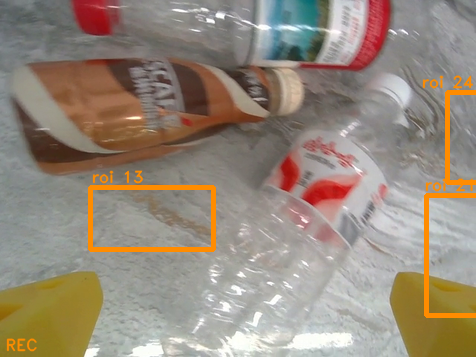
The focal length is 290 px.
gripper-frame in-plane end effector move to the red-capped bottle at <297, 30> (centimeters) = right 3.1, up 7.7
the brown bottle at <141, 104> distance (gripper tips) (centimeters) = 10.3
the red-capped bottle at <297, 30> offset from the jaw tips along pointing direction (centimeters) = 12.9
